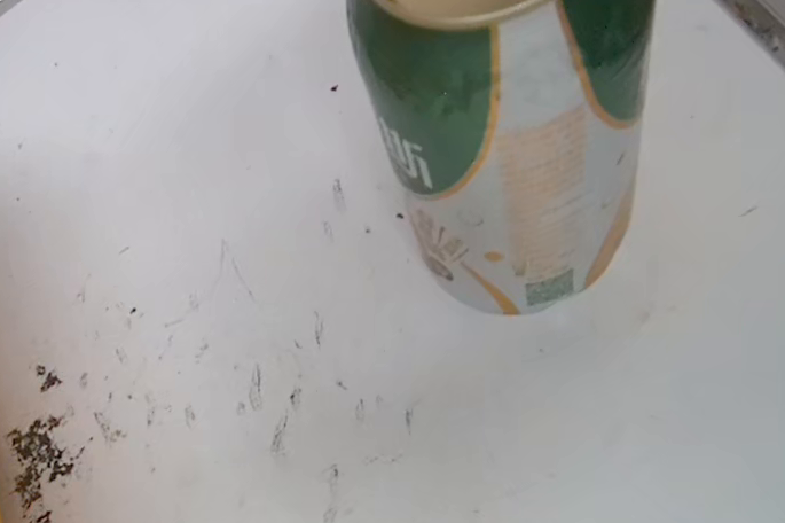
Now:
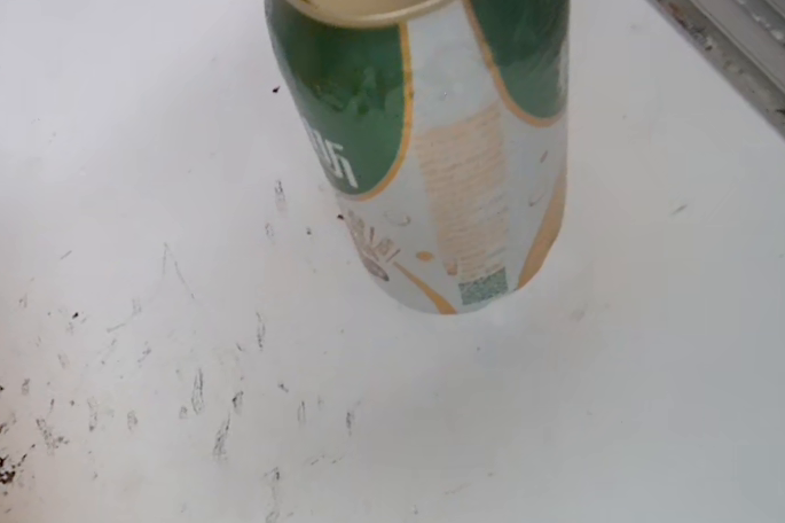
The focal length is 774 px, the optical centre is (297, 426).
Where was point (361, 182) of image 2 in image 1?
[436, 183]
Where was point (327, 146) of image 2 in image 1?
[403, 146]
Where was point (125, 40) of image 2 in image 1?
[182, 38]
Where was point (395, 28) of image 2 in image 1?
[486, 30]
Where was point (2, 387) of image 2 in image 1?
[60, 380]
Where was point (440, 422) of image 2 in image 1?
[501, 422]
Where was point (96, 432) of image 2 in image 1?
[154, 427]
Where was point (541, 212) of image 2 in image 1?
[612, 214]
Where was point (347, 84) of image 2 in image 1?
[432, 85]
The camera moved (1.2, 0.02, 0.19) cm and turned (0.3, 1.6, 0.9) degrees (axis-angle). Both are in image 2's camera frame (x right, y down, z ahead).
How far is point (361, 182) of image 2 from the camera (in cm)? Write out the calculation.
Same point in image 1: (436, 183)
Lens distortion: small, but non-square pixels can throw off triangulation
Depth ≈ 18.7 cm
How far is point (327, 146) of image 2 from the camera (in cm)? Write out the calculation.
Same point in image 1: (403, 146)
Lens distortion: small, but non-square pixels can throw off triangulation
Depth ≈ 18.1 cm
